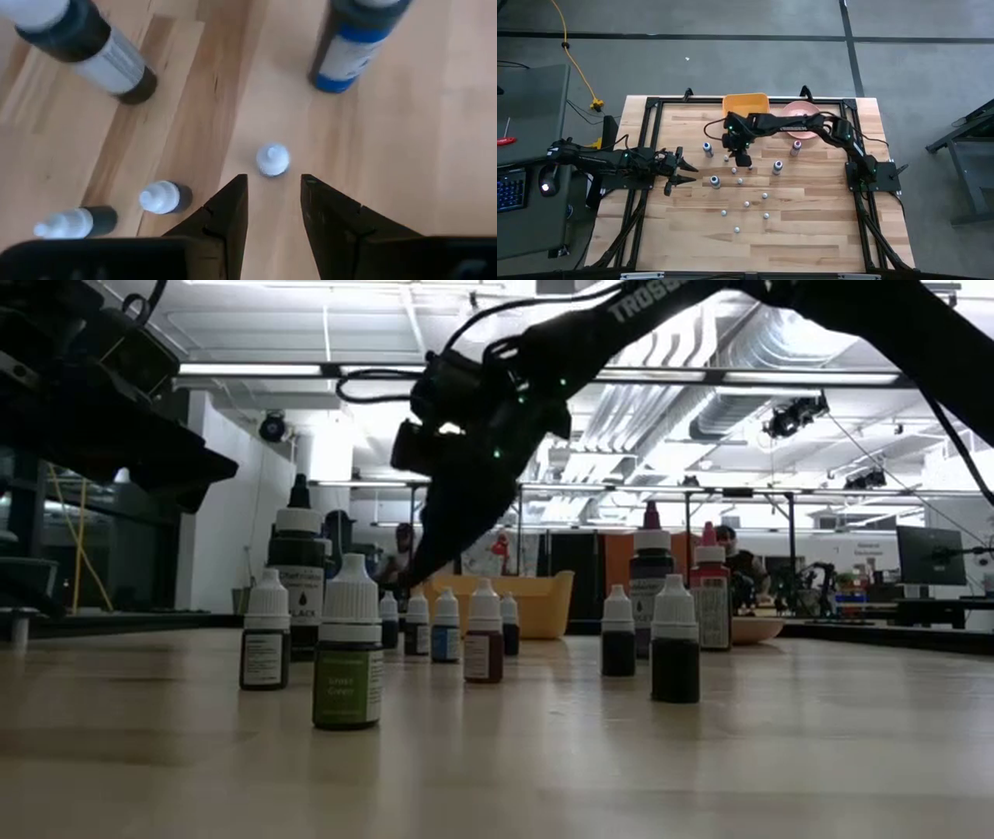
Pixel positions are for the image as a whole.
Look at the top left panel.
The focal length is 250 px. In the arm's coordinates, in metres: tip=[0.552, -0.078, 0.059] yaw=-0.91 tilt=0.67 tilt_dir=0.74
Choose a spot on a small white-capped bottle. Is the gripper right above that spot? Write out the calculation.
Small white-capped bottle: at (272, 159)
Where the gripper would land: (274, 195)
Offset right in the picture ~ -0.002 m
Offset up in the picture ~ 0.014 m
Picture right, in the arm's axes = (cos(yaw), sin(yaw)) = (cos(-0.91), sin(-0.91)) = (0.614, -0.790)
Picture up, in the arm's axes = (-sin(yaw), cos(yaw)) = (0.790, 0.614)
Move = offset right * picture right + offset up * picture up = -0.002 * (0.614, -0.790) + 0.014 * (0.790, 0.614) = (0.010, 0.010) m
Goal = tip + move = (0.552, -0.078) + (0.010, 0.010) = (0.562, -0.068) m
Length of the move = sqrt(0.010**2 + 0.010**2) = 0.014 m
Lined up (within 0.02 m)? 0.014 < 0.02, so yes
